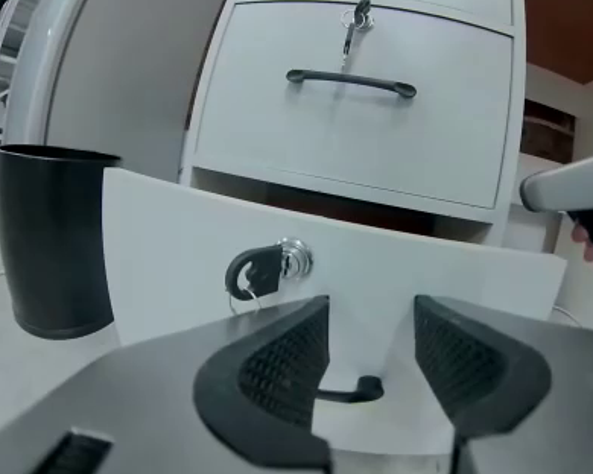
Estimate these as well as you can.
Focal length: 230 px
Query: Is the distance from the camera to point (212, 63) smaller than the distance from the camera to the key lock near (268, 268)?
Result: No.
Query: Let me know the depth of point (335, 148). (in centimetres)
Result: Its depth is about 18 centimetres.
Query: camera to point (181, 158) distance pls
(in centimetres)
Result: Approximately 90 centimetres.
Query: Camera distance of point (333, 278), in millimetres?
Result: 108 millimetres from the camera.
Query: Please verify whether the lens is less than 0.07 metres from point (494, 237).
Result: No.
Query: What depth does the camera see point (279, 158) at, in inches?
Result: 8 inches from the camera.
